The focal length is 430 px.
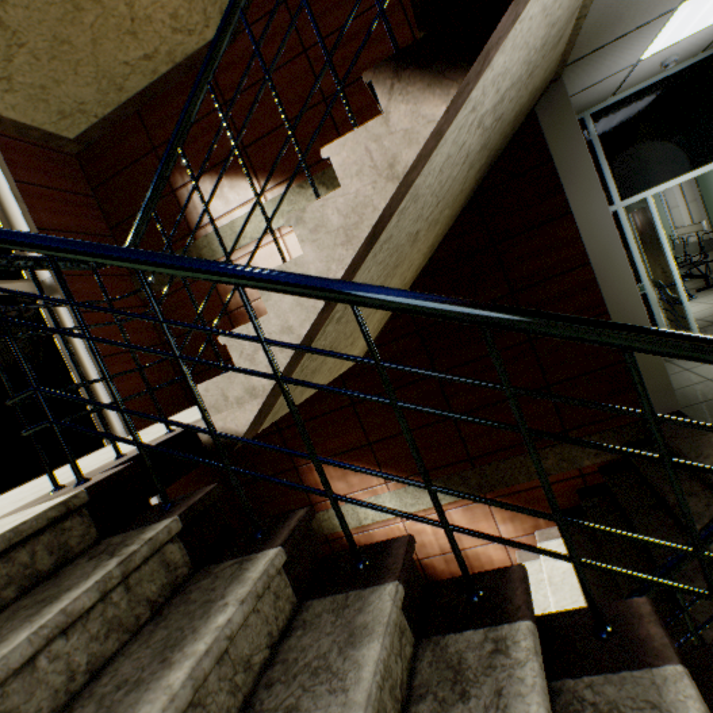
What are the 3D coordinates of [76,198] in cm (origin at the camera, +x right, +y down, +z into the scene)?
(-318, -180, 503)

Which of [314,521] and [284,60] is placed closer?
[284,60]

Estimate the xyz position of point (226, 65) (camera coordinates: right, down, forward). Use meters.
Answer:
(-1.35, -3.04, 4.59)

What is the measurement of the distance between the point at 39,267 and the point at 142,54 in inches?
134

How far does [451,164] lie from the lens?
237 cm

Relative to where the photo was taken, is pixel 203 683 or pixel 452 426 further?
pixel 452 426

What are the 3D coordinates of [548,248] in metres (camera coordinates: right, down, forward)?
(1.83, -1.03, 4.08)

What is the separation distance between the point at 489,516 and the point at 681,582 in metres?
2.18

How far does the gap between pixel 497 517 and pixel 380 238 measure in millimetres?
3778

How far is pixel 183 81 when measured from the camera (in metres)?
4.75

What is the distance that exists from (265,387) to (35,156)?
15.1 feet

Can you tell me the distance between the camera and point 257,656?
1037 millimetres

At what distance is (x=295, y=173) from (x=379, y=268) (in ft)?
2.40

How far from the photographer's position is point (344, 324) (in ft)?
8.58

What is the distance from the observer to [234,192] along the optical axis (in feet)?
15.8

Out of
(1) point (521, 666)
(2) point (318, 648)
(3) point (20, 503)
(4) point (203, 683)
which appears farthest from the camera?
(3) point (20, 503)

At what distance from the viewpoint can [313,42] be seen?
4.32 meters

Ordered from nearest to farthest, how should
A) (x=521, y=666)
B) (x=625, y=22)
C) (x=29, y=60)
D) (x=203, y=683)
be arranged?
1. (x=203, y=683)
2. (x=521, y=666)
3. (x=625, y=22)
4. (x=29, y=60)

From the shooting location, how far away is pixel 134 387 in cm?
479

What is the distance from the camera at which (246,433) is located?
7.26ft

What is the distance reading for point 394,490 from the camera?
4.93 m

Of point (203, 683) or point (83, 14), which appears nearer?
point (203, 683)

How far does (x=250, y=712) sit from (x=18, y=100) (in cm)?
541
